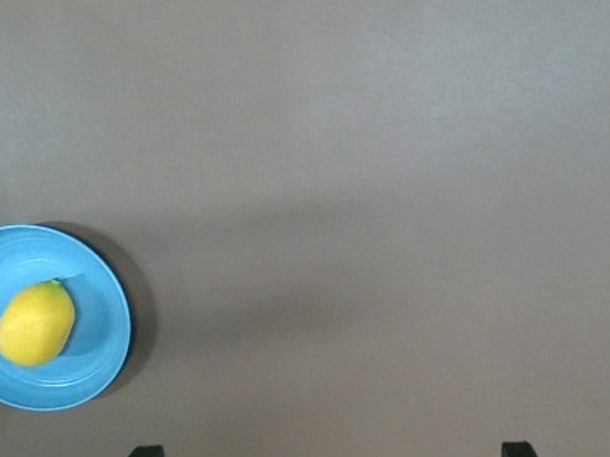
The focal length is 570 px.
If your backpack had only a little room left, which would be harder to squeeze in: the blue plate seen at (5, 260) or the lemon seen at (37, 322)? the blue plate
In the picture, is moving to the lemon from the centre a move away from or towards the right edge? away from
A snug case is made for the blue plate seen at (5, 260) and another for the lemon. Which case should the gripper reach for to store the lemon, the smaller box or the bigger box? the smaller box
